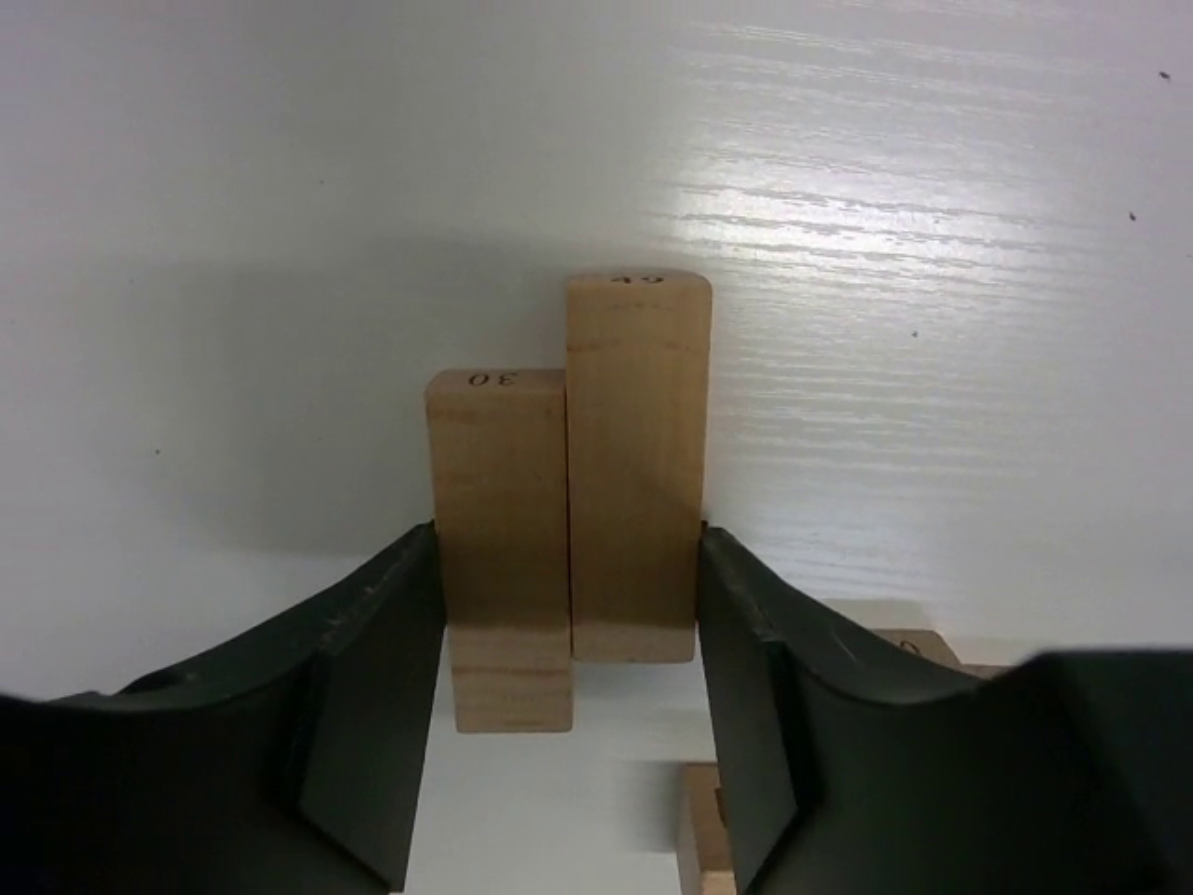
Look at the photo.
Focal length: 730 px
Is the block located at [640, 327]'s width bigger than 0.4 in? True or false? True.
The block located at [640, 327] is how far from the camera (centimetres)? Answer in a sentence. The block located at [640, 327] appears at a camera distance of 12.0 cm.
